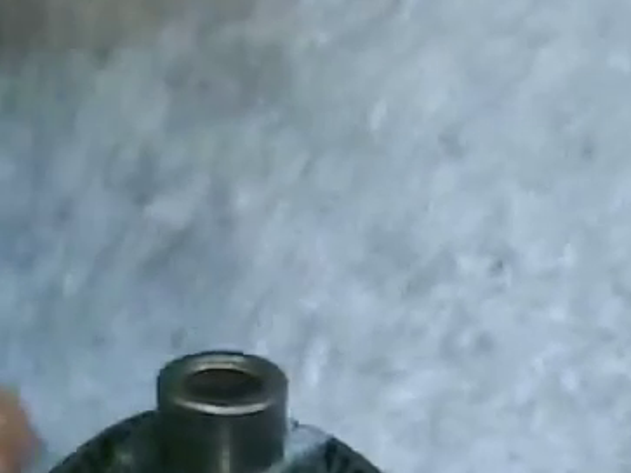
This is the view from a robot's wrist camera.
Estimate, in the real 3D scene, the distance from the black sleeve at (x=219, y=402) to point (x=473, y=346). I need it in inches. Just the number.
2.4

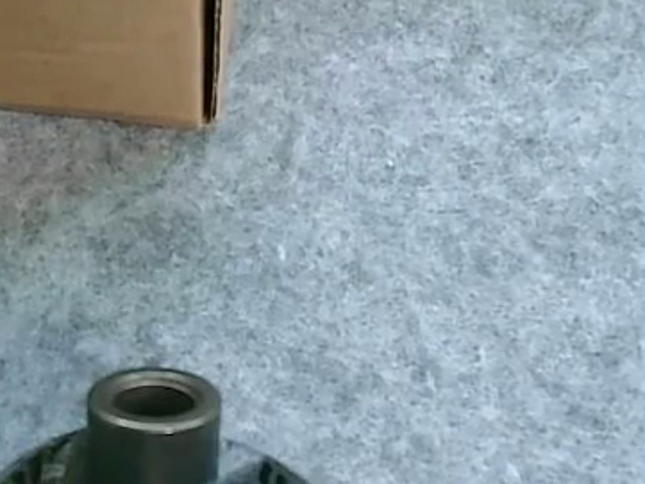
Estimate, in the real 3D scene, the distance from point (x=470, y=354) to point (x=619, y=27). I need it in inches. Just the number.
3.7

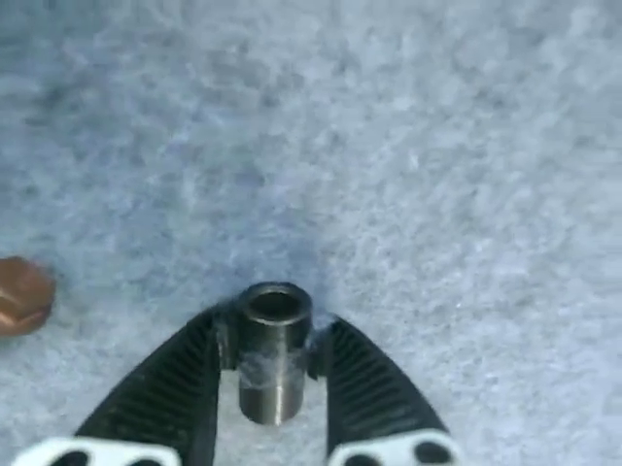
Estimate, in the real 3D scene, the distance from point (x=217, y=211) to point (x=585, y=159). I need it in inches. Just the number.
3.5

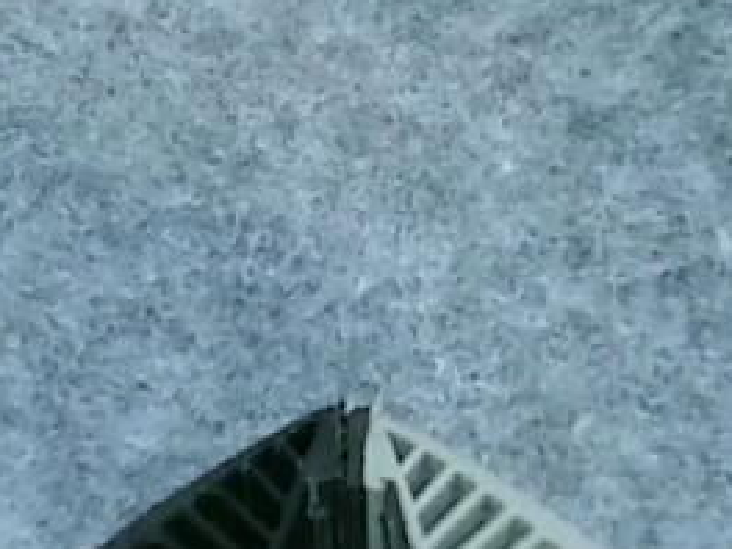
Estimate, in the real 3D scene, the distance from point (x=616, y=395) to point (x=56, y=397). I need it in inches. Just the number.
2.3

